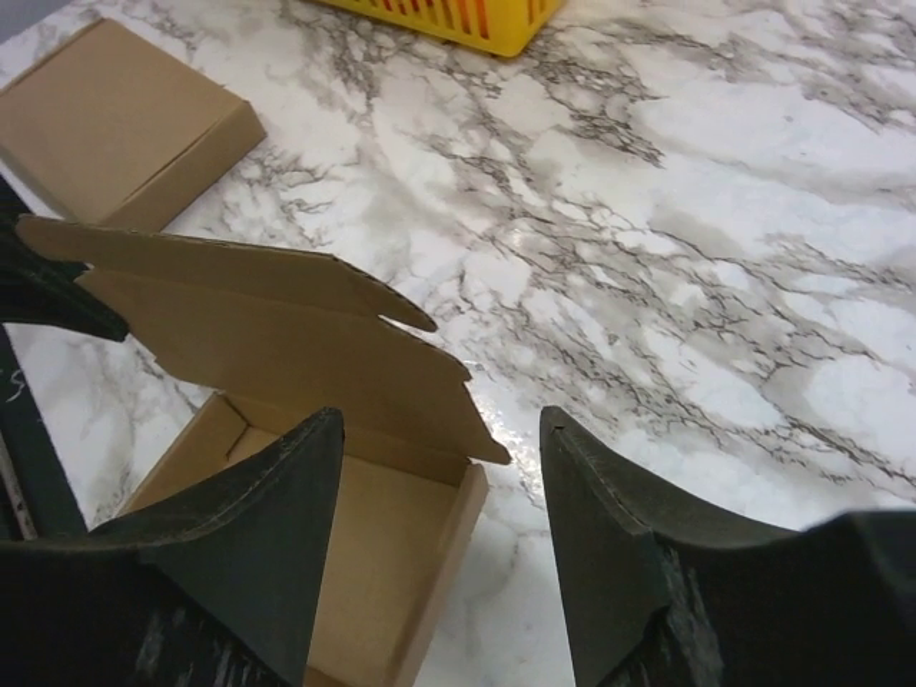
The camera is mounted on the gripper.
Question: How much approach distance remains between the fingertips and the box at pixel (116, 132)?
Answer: The box at pixel (116, 132): 28.4cm.

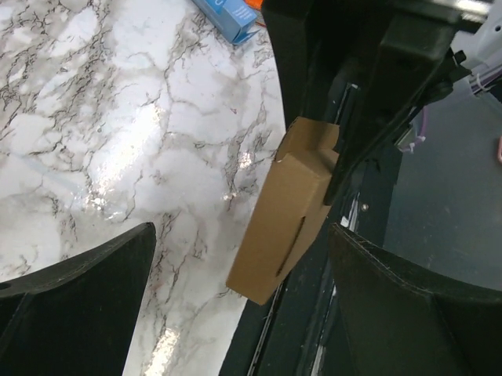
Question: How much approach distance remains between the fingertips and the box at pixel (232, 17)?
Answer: The box at pixel (232, 17): 32.6cm.

